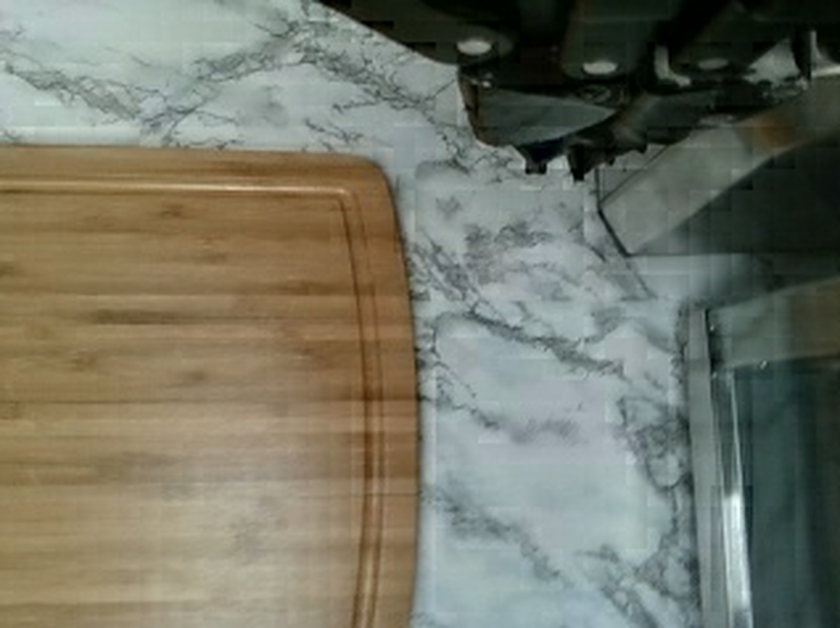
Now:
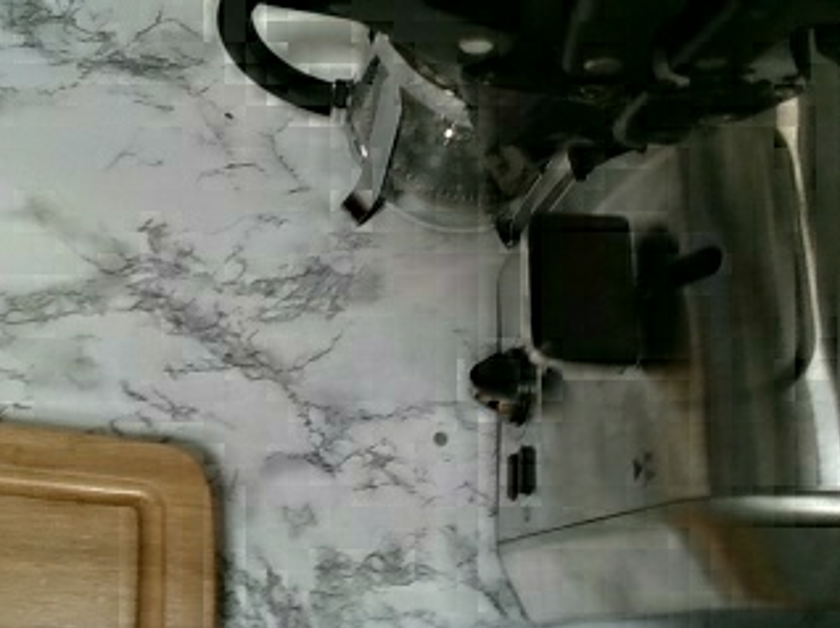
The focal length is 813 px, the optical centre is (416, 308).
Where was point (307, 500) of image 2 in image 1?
[452, 193]
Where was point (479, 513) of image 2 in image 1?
[581, 193]
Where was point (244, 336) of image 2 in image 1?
[387, 76]
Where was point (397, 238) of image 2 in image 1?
out of view
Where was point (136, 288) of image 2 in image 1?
[300, 46]
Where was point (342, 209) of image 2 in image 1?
out of view
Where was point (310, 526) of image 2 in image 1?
[457, 211]
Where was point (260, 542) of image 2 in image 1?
[423, 224]
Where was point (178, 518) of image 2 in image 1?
[368, 204]
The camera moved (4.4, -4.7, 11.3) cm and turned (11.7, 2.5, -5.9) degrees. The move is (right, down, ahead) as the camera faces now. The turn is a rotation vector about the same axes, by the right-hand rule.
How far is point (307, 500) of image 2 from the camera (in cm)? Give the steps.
In image 1: (452, 193)
Lens distortion: small
With the camera's turn undone = (452, 193) rotated by (-11.7, -2.5, 5.9) degrees = (419, 362)
Shift in y = 362 - 500 = -138 px
Pixels from centre = 362 - 308 = 54 px
Depth = (focal length × move down - pixels from centre × move ahead) / shift = (813 × (-4.7) - 54 × 11.3) / (-138) = (-3821.1 - 610.2) / (-138) = -4431.3 / (-138) = 32.1 cm
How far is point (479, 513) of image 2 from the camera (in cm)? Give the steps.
In image 1: (581, 193)
Lens distortion: small
With the camera's turn undone = (581, 193) rotated by (-11.7, -2.5, 5.9) degrees = (546, 375)
Shift in y = 375 - 513 = -138 px
Pixels from centre = 375 - 308 = 67 px
Depth = (focal length × move down - pixels from centre × move ahead) / shift = (813 × (-4.7) - 67 × 11.3) / (-138) = (-3821.1 - 757.1) / (-138) = -4578.2 / (-138) = 33.2 cm
